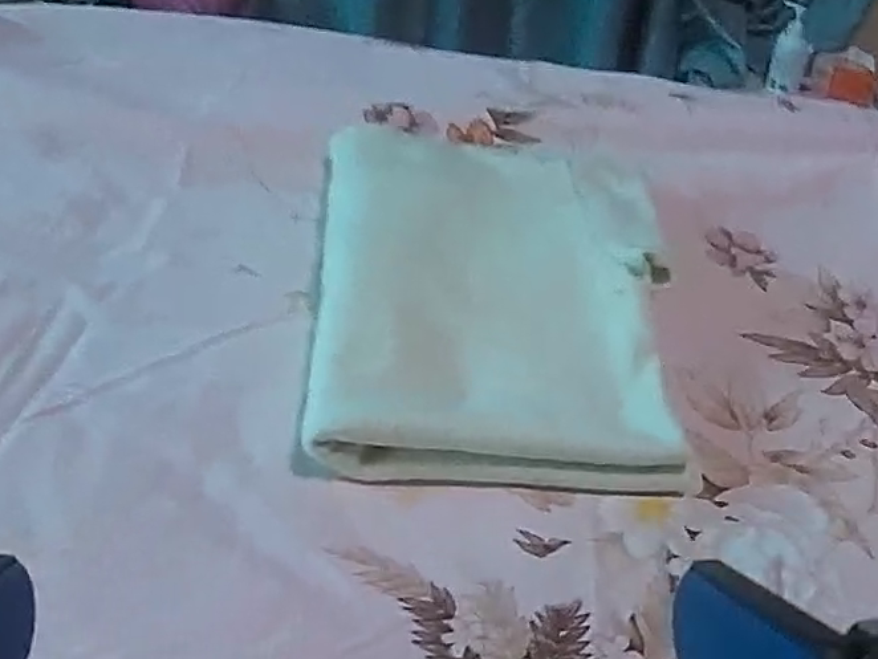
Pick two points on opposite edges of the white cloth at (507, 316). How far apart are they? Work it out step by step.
Actual span: about 17.1 cm
Opposite edges: (318, 298), (650, 331)
Apparent span = sqrt((650 - 318)^2 + (331 - 298)^2) = 334 px
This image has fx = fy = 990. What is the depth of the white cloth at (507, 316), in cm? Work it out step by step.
Depth = focal length * actual span / apparent span = 990 * 17.1 / 334 = 50.7 cm
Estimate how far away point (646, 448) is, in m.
0.439
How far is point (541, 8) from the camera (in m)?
1.798
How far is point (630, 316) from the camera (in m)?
0.499
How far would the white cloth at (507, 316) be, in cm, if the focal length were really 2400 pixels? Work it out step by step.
Depth = focal length * actual span / apparent span = 2400 * 17.1 / 334 = 122.9 cm
